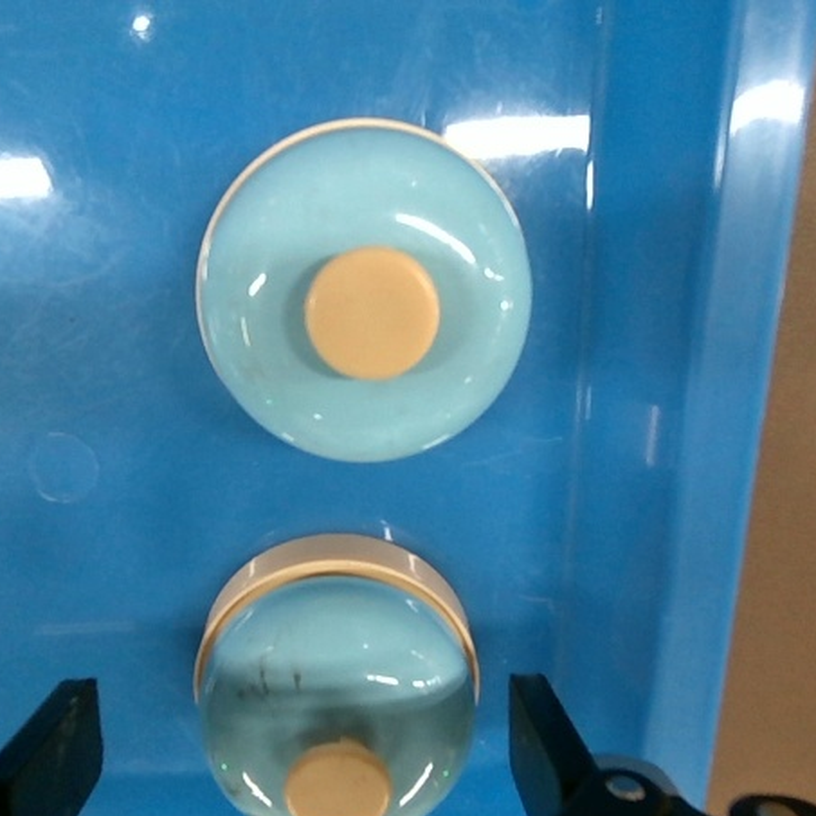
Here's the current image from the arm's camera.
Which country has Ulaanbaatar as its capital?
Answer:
Mongolia
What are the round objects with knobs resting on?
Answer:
They are resting in a shiny blue plastic tray.
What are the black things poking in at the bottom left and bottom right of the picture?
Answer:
gripper fingers
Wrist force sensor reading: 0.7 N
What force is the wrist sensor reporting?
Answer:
0.7 N
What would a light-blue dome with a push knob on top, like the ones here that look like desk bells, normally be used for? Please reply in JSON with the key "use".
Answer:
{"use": "ringing to get someone's attention"}
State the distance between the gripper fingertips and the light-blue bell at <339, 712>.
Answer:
Approximately 3.8 centimetres
